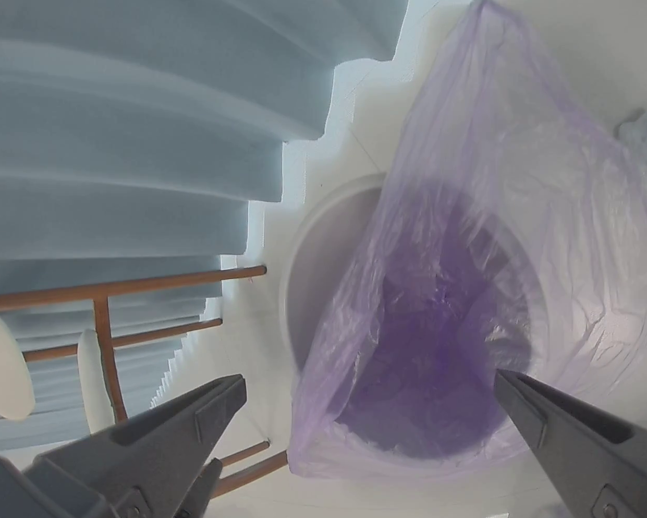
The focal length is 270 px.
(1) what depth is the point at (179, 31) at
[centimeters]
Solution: I'd estimate 27.4 cm.
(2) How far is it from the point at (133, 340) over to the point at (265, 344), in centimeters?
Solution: Approximately 39.5 cm.
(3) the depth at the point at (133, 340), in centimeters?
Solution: Its depth is about 70.5 cm.
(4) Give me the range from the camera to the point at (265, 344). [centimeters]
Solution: Depth: 73.2 cm.
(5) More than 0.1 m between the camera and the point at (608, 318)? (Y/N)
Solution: Y
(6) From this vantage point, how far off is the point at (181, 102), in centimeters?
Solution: Close to 41.3 cm.
